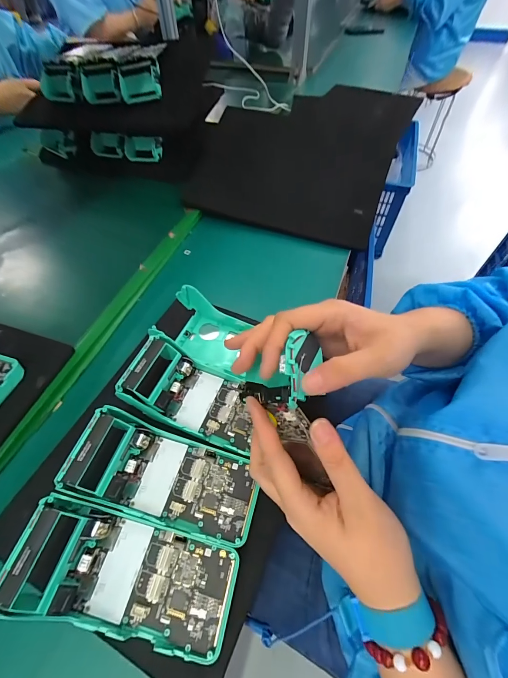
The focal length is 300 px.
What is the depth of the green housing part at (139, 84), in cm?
52.1
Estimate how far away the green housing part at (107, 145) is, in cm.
59.6
